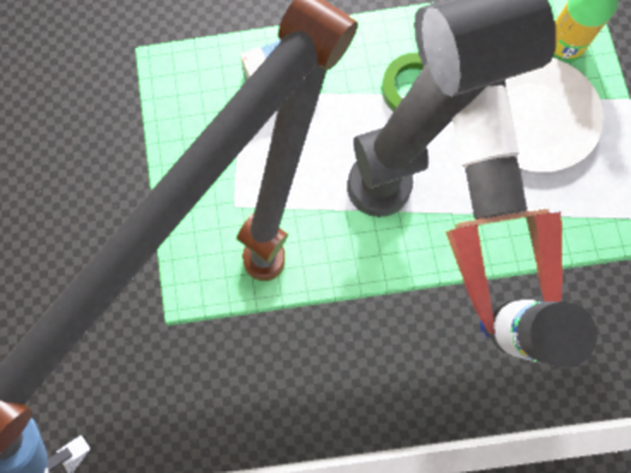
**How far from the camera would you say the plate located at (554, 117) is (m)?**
~1.32 m

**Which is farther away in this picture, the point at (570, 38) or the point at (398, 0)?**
The point at (398, 0)

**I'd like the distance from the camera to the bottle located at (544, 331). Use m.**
~0.72 m

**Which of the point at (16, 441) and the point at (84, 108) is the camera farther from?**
The point at (84, 108)

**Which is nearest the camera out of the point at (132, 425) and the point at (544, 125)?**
The point at (544, 125)

